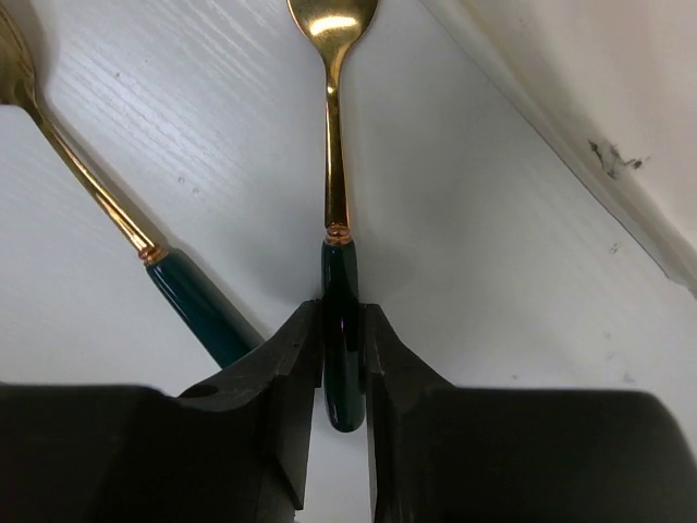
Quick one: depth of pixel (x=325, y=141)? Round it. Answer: Estimated at 12 centimetres.
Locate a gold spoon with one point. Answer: (x=191, y=300)
